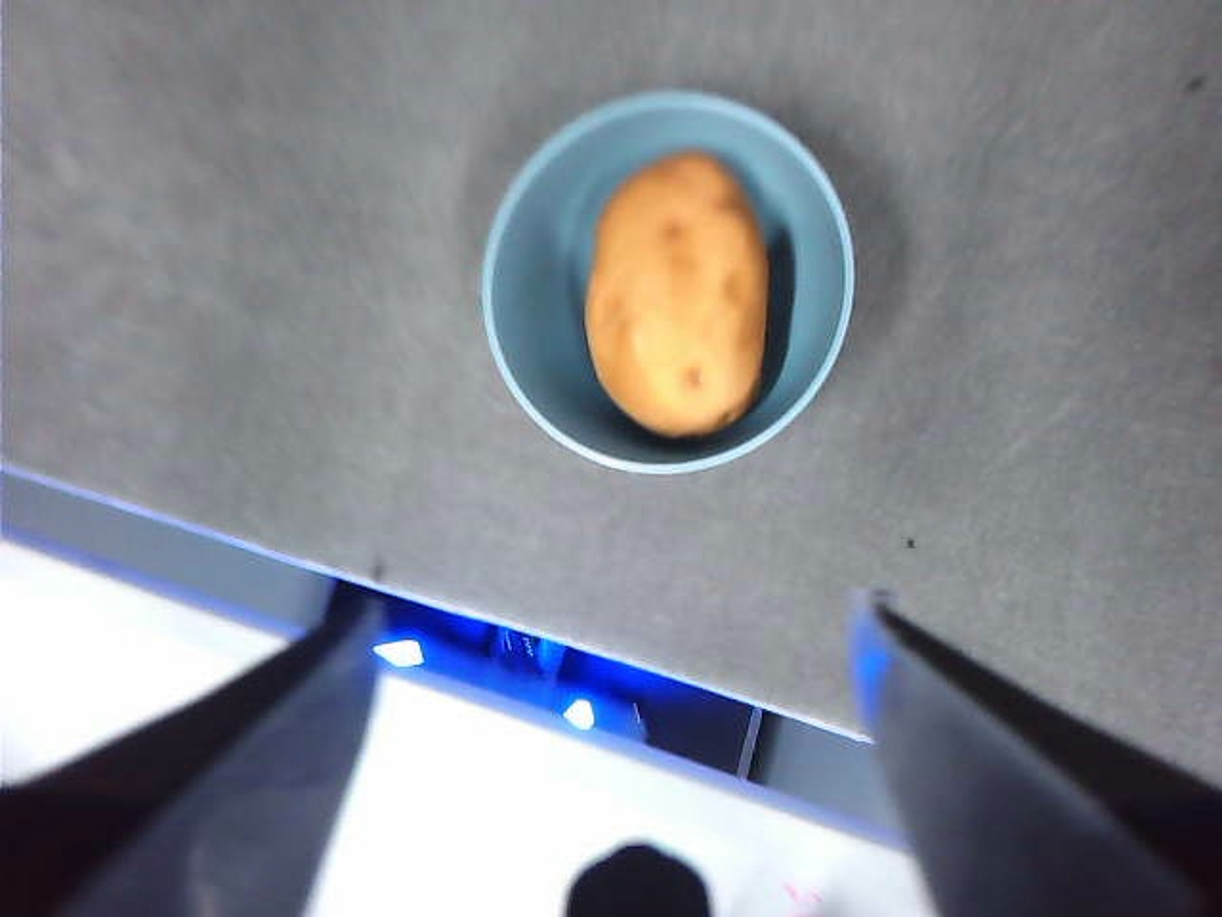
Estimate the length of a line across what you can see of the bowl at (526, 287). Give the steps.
Actual size ≈ 12.1 cm
Opposite edges: (482, 283), (854, 283)
Size in pixels = 854 − 482 = 372 px
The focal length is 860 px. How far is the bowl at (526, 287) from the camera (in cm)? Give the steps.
Distance from the camera = focal length × actual size / size in pixels = 860 × 12.1 / 372 = 28.0 cm
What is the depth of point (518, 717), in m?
0.34
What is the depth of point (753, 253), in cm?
28.3
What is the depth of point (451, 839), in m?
0.34
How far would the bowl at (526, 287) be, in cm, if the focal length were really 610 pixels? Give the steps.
Distance from the camera = focal length × actual size / size in pixels = 610 × 12.1 / 372 = 19.8 cm
